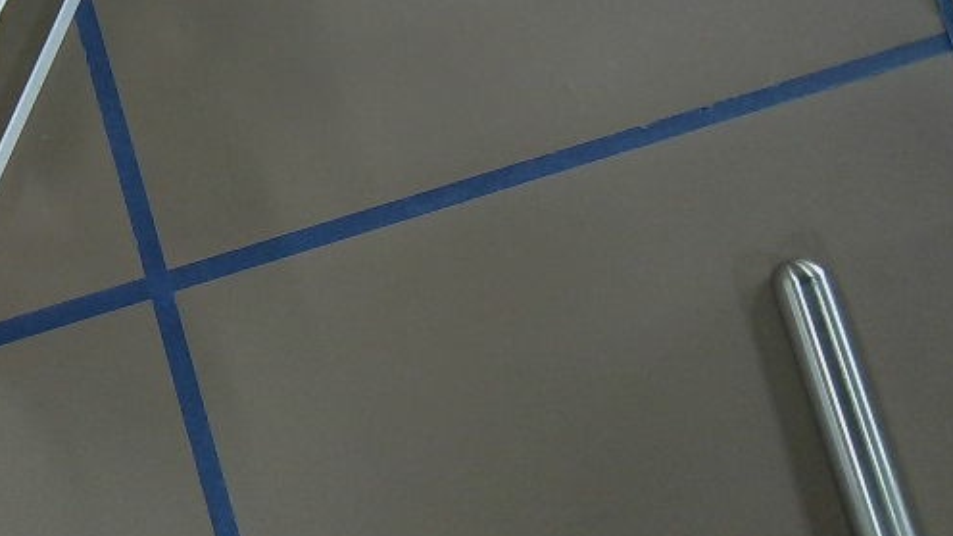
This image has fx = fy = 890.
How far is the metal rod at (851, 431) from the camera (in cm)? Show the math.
Actual span ~ 2.4 cm
Endpoints: (827, 439), (878, 423)
Span in the image = sqrt((878 - 827)**2 + (439 - 423)**2) = 53 px
Distance from the camera = focal length * actual span / span in the image = 890 * 2.4 / 53 = 40.3 cm
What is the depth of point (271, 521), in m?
0.383
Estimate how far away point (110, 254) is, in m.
0.396
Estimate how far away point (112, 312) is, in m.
0.393
